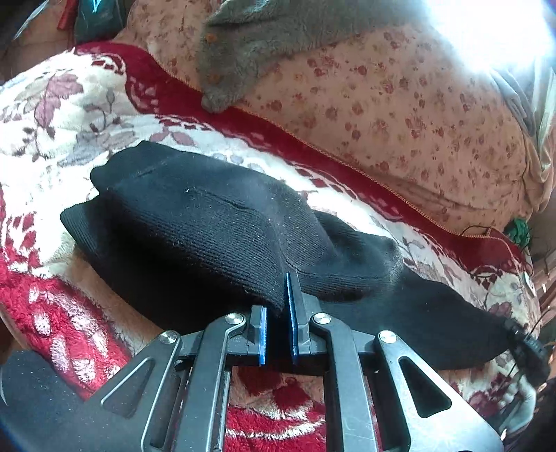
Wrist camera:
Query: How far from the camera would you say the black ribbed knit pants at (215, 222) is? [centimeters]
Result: roughly 10.4cm
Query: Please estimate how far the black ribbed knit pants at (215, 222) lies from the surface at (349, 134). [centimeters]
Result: roughly 39.1cm
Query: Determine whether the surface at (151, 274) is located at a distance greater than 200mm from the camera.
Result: no
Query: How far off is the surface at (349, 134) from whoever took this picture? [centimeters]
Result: roughly 39.4cm
